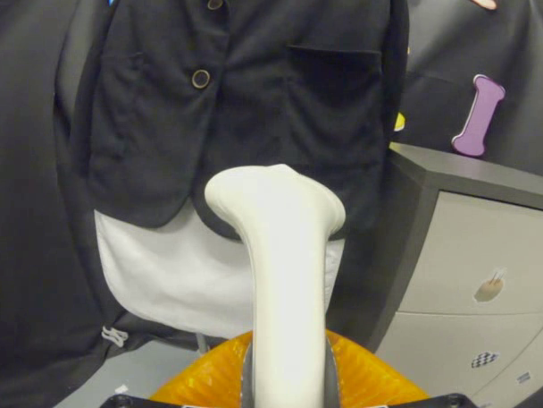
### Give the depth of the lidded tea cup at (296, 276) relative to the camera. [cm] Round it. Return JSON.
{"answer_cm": null}

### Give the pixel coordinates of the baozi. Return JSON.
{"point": null}

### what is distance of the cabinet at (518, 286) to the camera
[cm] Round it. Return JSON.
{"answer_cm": 23}

